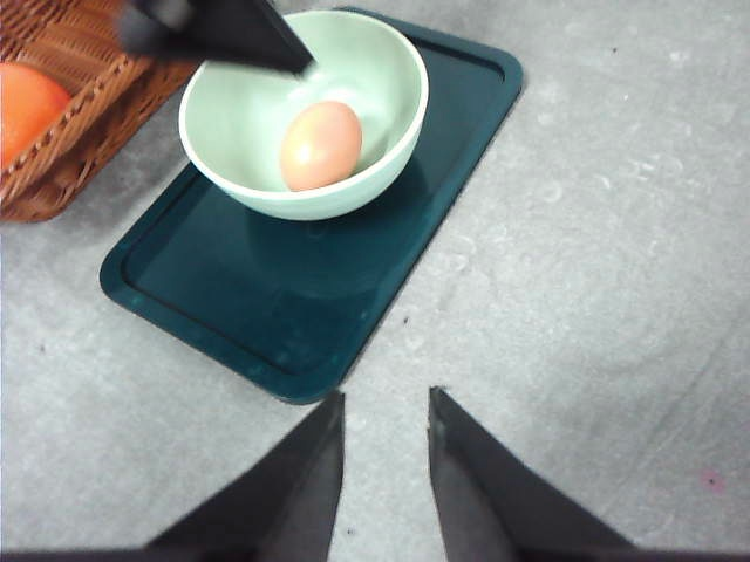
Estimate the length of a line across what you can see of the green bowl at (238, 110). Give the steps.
Actual size ≈ 12.8 cm
Edges: (207, 177), (419, 58)
Size in the image = sqrt((419 - 207)^2 + (177 - 58)^2) = 243 px
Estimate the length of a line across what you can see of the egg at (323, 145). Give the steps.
Actual size ≈ 4.5 cm
Edges: (281, 145), (361, 145)
Size in the image = 361 - 281 = 80 px
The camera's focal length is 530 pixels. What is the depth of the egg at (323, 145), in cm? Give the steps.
Distance from the camera = focal length * actual size / size in the image = 530 * 4.5 / 80 = 29.8 cm
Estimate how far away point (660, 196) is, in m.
0.304
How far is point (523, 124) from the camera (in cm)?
33.7
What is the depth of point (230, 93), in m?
0.311
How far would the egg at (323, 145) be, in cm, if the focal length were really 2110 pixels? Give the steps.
Distance from the camera = focal length * actual size / size in the image = 2110 * 4.5 / 80 = 118.7 cm
